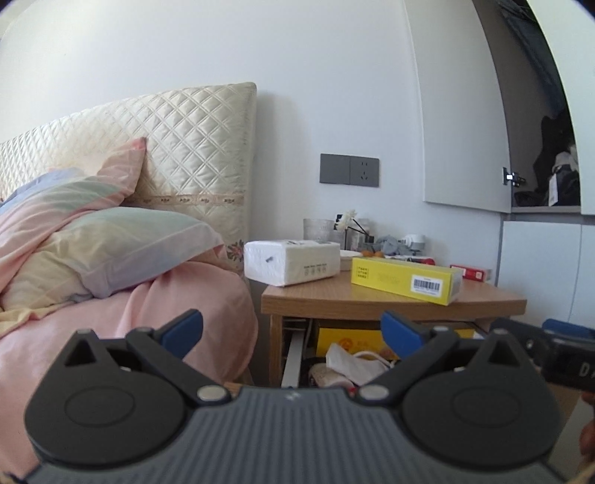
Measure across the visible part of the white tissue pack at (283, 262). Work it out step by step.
Real size: about 15.8 cm
Endpoints: (244, 264), (341, 261)
Size in pixels = sqrt((341 - 244)^2 + (264 - 261)^2) = 97 px
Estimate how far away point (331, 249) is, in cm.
43.6
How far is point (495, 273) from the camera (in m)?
0.749
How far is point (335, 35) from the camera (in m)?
0.697
